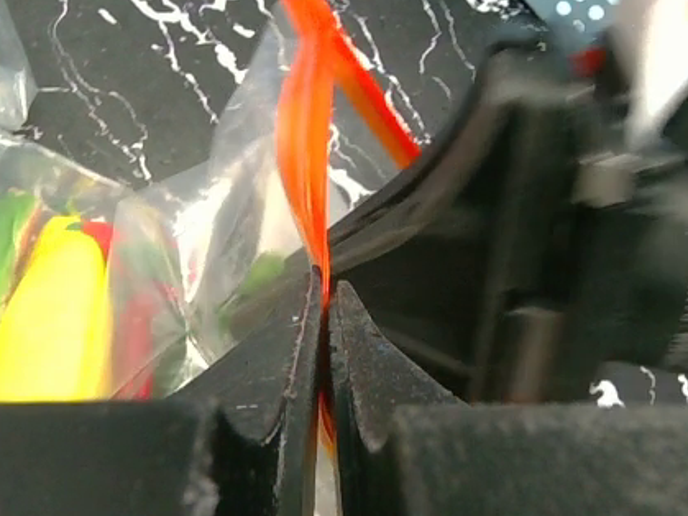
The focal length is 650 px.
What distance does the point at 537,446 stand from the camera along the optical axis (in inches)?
1.30

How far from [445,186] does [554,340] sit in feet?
0.13

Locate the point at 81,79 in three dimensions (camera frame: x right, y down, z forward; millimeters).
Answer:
(-125, -85, 297)

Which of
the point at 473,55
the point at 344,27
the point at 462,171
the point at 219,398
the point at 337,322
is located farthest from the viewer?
the point at 473,55

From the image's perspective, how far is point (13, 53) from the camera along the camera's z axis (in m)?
0.26

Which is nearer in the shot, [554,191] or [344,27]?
[554,191]

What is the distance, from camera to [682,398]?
15.19 inches

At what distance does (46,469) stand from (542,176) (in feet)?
0.37

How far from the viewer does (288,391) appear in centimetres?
8.4

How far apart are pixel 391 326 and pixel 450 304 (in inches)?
0.75

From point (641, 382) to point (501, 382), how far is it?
10.43 inches

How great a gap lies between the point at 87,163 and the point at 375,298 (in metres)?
0.18

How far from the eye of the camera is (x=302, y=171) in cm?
14.1

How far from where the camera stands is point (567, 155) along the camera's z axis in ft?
0.41

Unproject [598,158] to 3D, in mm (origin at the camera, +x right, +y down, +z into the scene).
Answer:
(47, -19, 119)

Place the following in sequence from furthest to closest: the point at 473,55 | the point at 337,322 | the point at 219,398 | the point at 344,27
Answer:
the point at 473,55
the point at 344,27
the point at 337,322
the point at 219,398

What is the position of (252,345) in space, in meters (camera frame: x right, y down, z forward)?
(-0.014, 0.014, 0.102)

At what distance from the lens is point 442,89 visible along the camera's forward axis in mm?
373

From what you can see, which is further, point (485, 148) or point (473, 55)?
point (473, 55)

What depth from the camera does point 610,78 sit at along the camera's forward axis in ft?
0.43

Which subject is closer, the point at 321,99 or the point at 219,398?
the point at 219,398

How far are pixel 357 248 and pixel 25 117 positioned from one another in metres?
0.19

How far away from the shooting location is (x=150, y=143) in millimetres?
303
